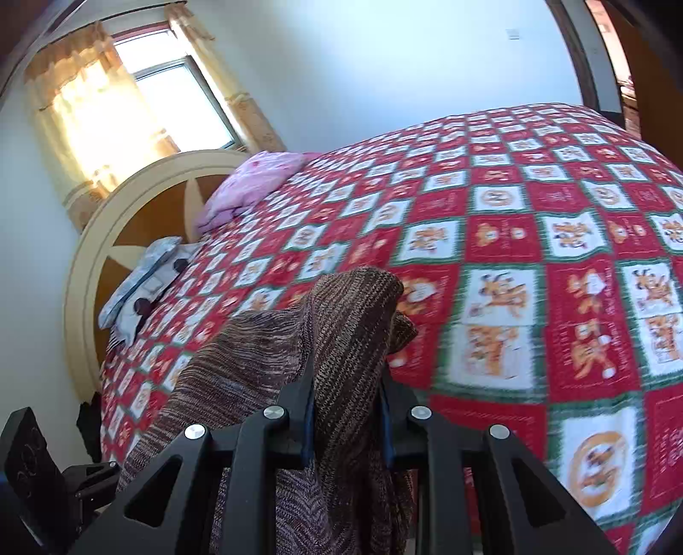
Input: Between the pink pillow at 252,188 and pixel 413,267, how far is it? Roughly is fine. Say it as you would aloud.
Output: one hundred four centimetres
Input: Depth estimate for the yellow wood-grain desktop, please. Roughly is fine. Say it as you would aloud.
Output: not in view
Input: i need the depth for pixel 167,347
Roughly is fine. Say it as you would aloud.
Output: forty-seven centimetres
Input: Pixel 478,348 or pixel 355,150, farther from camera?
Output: pixel 355,150
